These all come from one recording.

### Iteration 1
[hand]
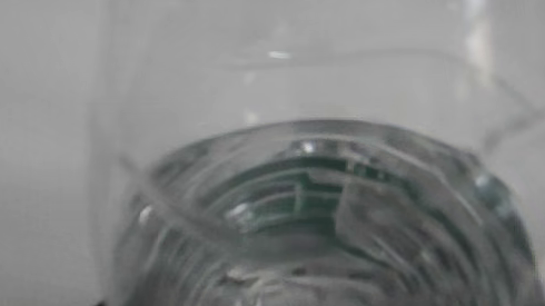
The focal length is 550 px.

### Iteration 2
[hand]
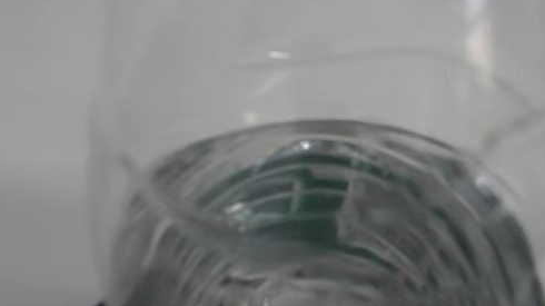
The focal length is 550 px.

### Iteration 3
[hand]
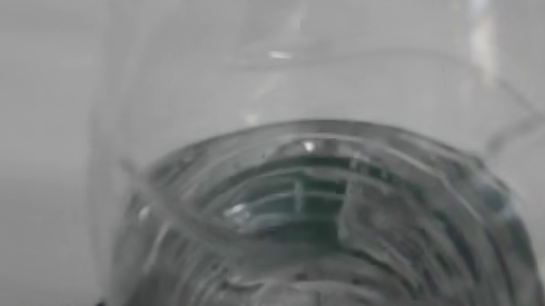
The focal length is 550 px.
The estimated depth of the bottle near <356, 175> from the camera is 19 centimeters.
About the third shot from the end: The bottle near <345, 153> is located 9 centimeters from the end effector's fingertips.
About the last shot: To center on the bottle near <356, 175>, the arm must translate right.
